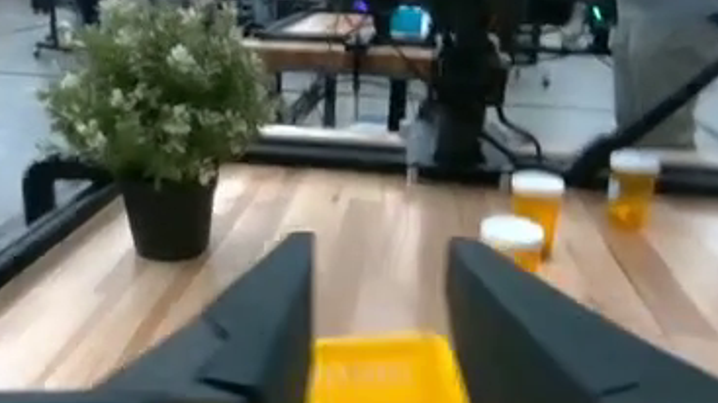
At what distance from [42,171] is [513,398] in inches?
26.36

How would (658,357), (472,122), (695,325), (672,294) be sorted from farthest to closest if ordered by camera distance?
(472,122) > (672,294) > (695,325) > (658,357)

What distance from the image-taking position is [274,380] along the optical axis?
7.3cm

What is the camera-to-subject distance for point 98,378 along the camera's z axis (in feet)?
1.300

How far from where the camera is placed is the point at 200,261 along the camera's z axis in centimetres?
54.4

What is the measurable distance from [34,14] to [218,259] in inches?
199.05

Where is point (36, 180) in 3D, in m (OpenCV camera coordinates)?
(-0.340, -0.021, 0.650)

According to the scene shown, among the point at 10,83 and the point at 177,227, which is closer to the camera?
the point at 177,227

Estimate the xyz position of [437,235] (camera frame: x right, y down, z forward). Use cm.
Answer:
(7.4, 3.2, 61.2)

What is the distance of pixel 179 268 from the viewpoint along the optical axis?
1.744 ft

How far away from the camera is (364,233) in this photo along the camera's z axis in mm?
610

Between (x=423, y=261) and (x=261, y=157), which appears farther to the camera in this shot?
(x=261, y=157)

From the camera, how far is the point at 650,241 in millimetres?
627

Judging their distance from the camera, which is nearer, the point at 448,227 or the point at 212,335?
the point at 212,335

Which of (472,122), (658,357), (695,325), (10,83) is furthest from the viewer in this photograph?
(10,83)

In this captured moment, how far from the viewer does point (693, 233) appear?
2.122 ft

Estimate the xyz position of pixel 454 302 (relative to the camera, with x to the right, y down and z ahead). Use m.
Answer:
(0.015, 0.016, 0.103)

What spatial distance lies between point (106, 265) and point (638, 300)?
0.437m

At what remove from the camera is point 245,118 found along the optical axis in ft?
1.621

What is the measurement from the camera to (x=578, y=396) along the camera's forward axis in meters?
0.065

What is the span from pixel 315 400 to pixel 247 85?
10.10 inches

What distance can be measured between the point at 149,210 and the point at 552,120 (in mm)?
2994

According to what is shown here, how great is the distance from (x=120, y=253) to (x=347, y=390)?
0.290 metres
